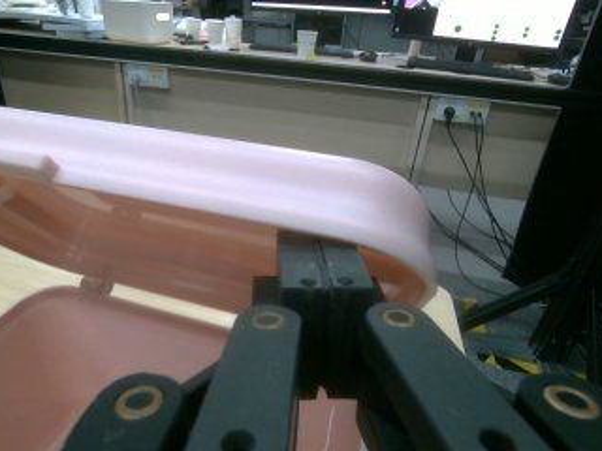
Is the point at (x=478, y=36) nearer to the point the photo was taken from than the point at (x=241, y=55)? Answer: no
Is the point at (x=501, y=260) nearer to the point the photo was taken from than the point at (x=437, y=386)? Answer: no
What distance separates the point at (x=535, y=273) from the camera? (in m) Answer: around 1.29 m
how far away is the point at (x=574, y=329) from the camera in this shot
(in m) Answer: around 1.19 m
